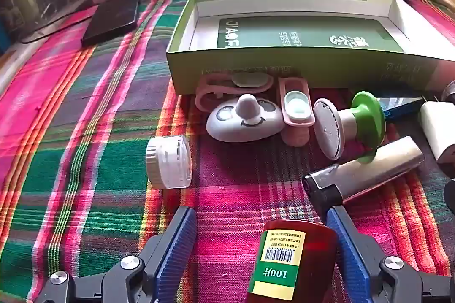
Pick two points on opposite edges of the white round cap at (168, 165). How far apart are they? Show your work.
Real span ≈ 2.6 cm
Endpoints: (167, 136), (170, 189)
Span in pixels = sqrt((170 - 167)^2 + (189 - 136)^2) = 53 px
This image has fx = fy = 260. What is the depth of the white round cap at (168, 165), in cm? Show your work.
Distance from the camera = focal length * real span / span in pixels = 260 * 2.6 / 53 = 12.8 cm
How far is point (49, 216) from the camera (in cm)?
11.8
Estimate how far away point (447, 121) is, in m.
0.141
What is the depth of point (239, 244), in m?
0.116
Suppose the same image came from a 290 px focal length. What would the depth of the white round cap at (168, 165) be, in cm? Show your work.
Distance from the camera = focal length * real span / span in pixels = 290 * 2.6 / 53 = 14.2 cm
